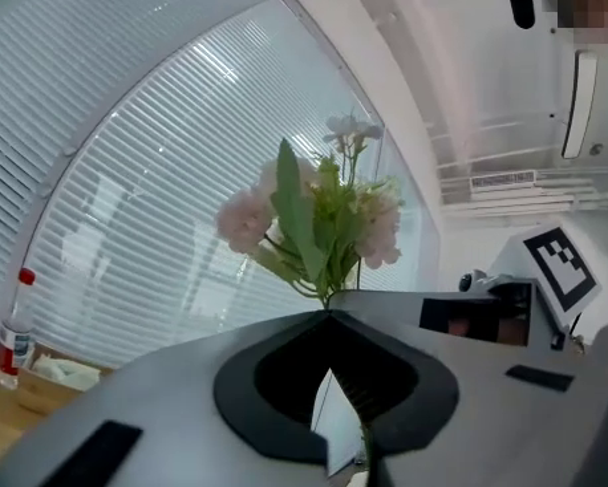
The distance between the camera and point x=497, y=126 comes out to 1.491 m.
Ranking point x=274, y=138 and point x=461, y=218 by depth, the farther comes out as point x=461, y=218.
Point x=471, y=146 has a depth from the camera of 1.909 m.
Seen from the camera, point x=377, y=117 lies at a depth of 1.146 m.
Point x=379, y=77 appears at a camera distance of 1.146 m.
The camera depth at point x=165, y=158 is 0.415 m.
